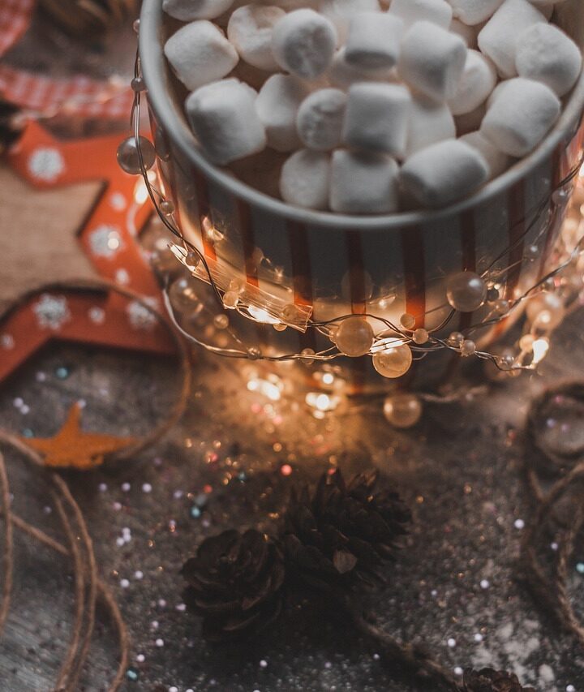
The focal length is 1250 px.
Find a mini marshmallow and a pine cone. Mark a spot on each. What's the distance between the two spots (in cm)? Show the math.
Mini marshmallow: pixel (444, 173), depth: about 21.9 cm
Pine cone: pixel (343, 530), depth: about 25.9 cm
Difference across the image: about 7.1 cm
Depth difference = 25.9 - 21.9 = 4.0 cm
Total distance = sqrt(difference across the image^2 + depth difference^2) = sqrt(7.1^2 + 4.0^2) = 8.1 cm
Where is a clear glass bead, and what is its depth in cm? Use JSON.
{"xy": [393, 361], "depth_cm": 25.4}
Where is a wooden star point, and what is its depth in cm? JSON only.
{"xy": [76, 444], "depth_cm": 28.2}
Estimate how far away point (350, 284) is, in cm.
24.0
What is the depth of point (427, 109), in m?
0.227
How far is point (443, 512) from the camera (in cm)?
27.8
